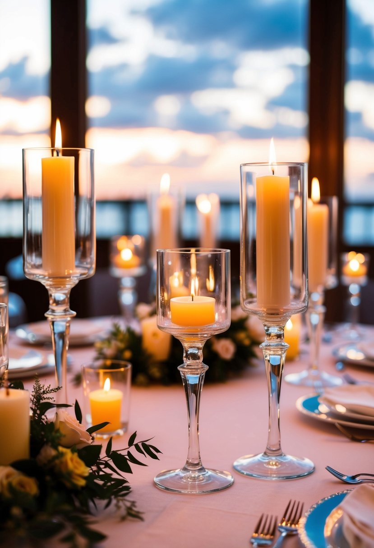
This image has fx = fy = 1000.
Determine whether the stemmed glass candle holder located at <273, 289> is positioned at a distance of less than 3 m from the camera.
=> yes
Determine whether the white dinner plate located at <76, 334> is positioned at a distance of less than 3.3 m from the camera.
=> yes
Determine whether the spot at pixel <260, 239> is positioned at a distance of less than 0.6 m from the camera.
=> no
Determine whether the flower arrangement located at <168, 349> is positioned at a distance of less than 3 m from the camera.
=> yes
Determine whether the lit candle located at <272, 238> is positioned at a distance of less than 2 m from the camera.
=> yes
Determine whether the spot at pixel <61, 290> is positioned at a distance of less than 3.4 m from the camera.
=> yes
